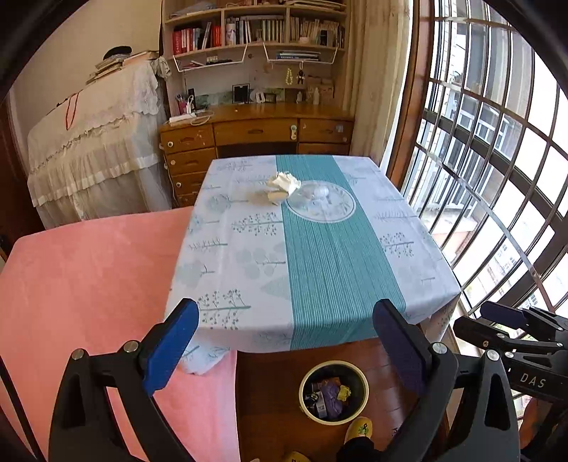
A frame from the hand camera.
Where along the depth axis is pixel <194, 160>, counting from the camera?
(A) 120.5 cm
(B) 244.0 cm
(A)

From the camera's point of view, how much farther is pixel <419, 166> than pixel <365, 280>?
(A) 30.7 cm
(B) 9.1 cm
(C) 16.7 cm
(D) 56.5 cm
(D)

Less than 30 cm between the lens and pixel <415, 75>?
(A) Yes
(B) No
(B)

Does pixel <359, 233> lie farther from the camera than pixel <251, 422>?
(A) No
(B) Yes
(A)

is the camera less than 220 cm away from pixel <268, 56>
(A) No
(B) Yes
(B)

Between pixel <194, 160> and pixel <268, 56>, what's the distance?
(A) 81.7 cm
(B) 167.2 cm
(A)

